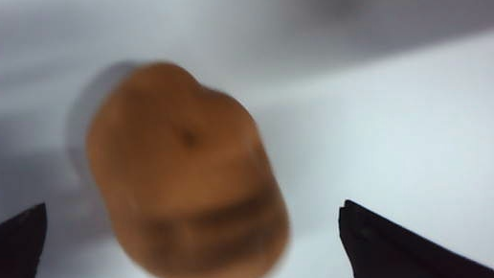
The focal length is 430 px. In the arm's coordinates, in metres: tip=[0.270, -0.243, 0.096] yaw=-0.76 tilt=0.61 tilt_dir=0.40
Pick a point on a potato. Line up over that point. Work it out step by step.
Potato: at (185, 174)
Going straight down, the gripper lands at: (174, 216)
Error right in the picture ≈ 0.005 m
Error up in the picture ≈ 0.015 m
Picture right, in the arm's axes = (cos(yaw), sin(yaw)) = (cos(-0.76), sin(-0.76)) = (0.725, -0.689)
Picture up, in the arm's axes = (-sin(yaw), cos(yaw)) = (0.689, 0.725)
Move = error right * picture right + error up * picture up = 0.005 * (0.725, -0.689) + 0.015 * (0.689, 0.725) = (0.014, 0.007) m
Goal = tip + move = (0.270, -0.243) + (0.014, 0.007) = (0.284, -0.236) m
Length of the move = sqrt(0.014^2 + 0.007^2) = 0.016 m
Already lined up (within 0.02 m)? 0.016 < 0.02, so yes
